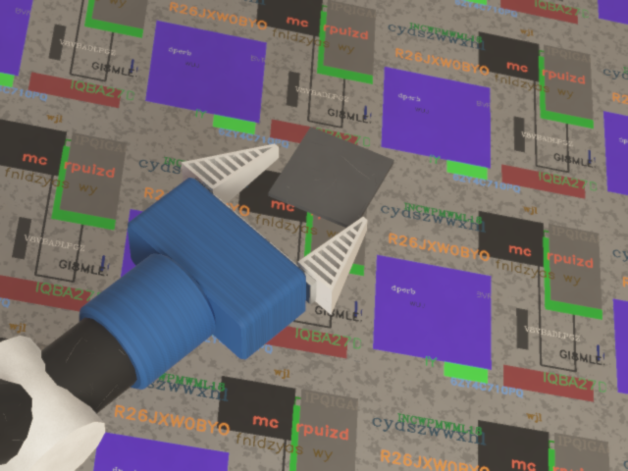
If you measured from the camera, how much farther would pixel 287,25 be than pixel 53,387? 0.42 meters
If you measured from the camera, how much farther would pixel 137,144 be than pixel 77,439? 0.32 meters
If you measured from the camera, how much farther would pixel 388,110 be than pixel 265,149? 0.26 meters
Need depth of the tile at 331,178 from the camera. 1.26 meters
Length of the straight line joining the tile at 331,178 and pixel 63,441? 0.27 meters
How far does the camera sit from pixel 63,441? 1.11 meters
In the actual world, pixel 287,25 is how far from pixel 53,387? 0.52 meters
